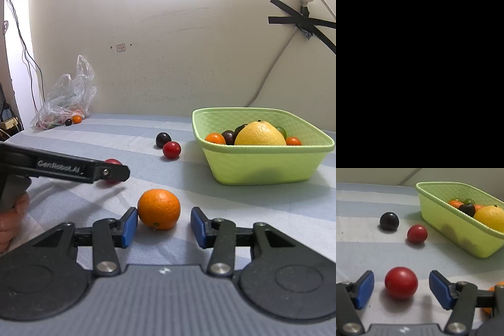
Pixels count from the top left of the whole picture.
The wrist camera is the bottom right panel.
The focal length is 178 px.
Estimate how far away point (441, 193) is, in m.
0.333
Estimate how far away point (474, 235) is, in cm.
21.7
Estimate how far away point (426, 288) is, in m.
0.175
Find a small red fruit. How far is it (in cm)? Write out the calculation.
Location: (417, 233)
Endpoints: (416, 245), (418, 223)
Apparent size = sqrt((418 - 416)^2 + (245 - 223)^2) = 22 px
Physical size ≈ 2.8 cm
Distance from the camera = focal length * physical size / apparent size = 178 * 2.8 / 22 = 22.7 cm
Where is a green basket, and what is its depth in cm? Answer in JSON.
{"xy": [447, 224], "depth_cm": 24.9}
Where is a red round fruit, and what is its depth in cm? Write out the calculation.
Location: (400, 283)
Endpoints: (384, 283), (418, 283)
Apparent size = 418 - 384 = 34 px
Physical size ≈ 2.9 cm
Distance from the camera = focal length * physical size / apparent size = 178 * 2.9 / 34 = 15.2 cm
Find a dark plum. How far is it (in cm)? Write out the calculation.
Location: (390, 220)
Endpoints: (380, 218), (399, 225)
Apparent size = sqrt((399 - 380)^2 + (225 - 218)^2) = 20 px
Physical size ≈ 2.8 cm
Distance from the camera = focal length * physical size / apparent size = 178 * 2.8 / 20 = 24.9 cm
